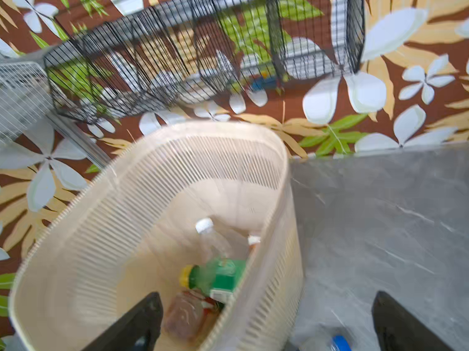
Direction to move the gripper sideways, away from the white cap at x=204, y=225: right.
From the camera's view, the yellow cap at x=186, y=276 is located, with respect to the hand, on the left.
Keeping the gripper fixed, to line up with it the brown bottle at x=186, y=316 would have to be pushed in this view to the right.
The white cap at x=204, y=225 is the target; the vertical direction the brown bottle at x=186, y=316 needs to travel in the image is up.
